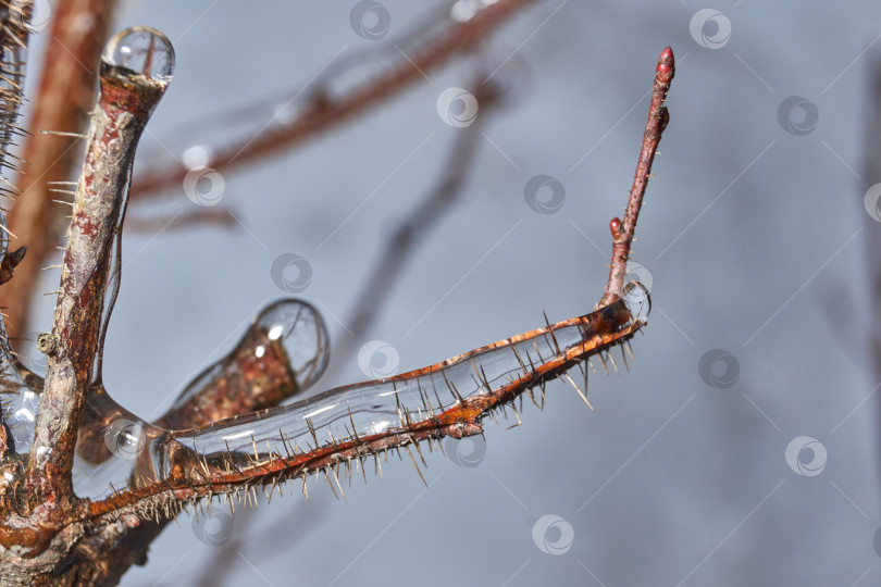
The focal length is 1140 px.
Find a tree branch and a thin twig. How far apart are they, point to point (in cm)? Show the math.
Tree branch: pixel (91, 253), depth ≈ 9.6 cm
Thin twig: pixel (641, 177), depth ≈ 10.7 cm
Difference across the image ≈ 4.9 cm
Depth difference = 10.7 − 9.6 = 1.1 cm
Total distance = √(difference across the image² + depth difference²) = √(4.9² + 1.1²) = 5.0 cm
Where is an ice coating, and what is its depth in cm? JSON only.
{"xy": [388, 404], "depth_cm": 11.1}
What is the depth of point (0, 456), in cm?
11.2
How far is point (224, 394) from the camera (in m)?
0.145
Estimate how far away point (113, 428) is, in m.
0.116
